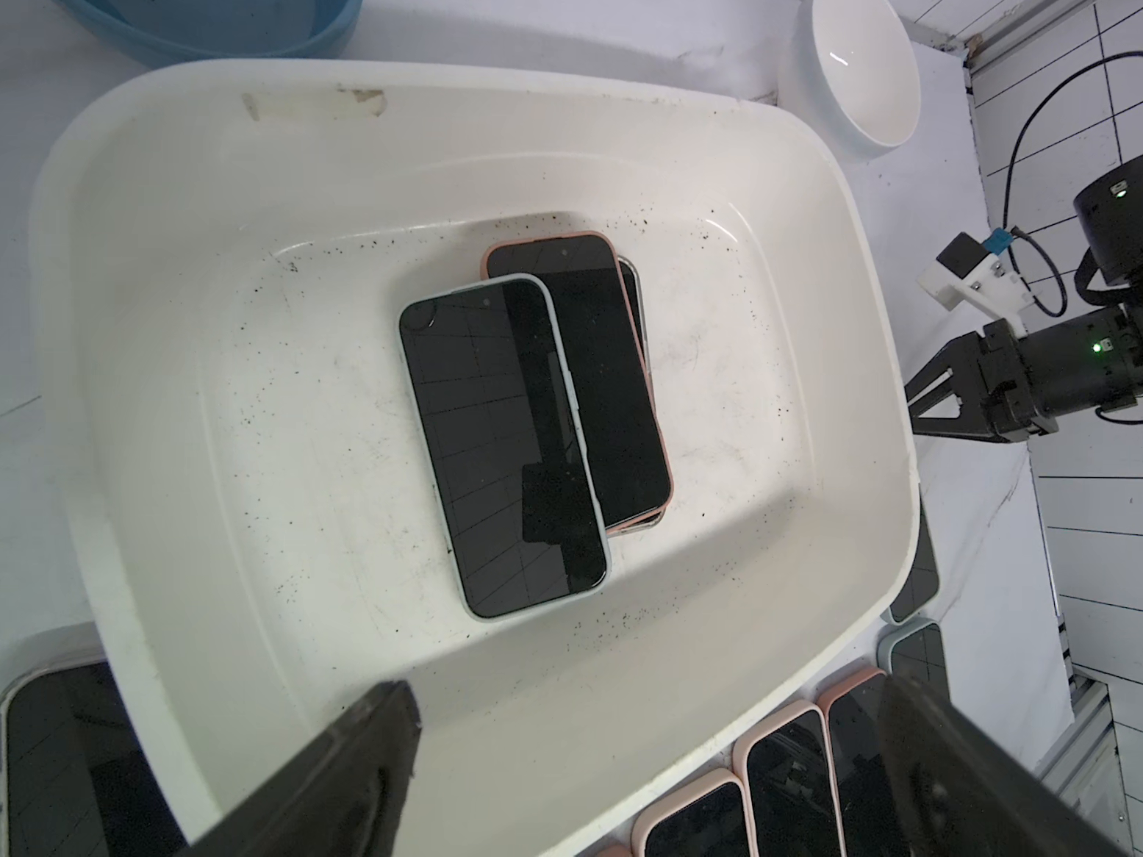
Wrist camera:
[INFO] the pale-cased phone @ <503, 444> - width: 2.9 in.
[INFO] range to the cream storage box: 8.0 in.
[INFO] physical length of the pale-cased phone @ <503, 444>: 5.9 in.
[INFO] real distance the pale-cased phone @ <503, 444> to the pink-cased phone @ <606, 373>: 2.6 in.
